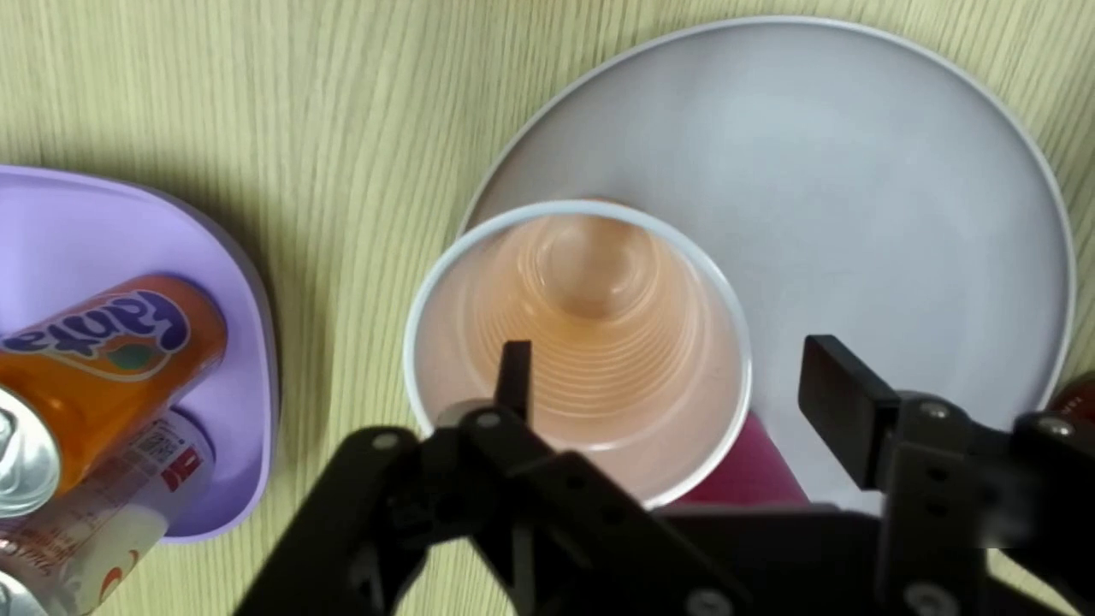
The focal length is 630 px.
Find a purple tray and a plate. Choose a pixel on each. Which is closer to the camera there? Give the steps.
Purple tray: pixel (97, 232), depth ≈ 28.9 cm
Plate: pixel (792, 133), depth ≈ 25.6 cm
Comparison: 25.6 < 28.9
Closer to the camera: plate
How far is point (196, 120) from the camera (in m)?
0.28
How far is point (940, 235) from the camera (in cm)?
26.6
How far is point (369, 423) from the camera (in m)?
0.32
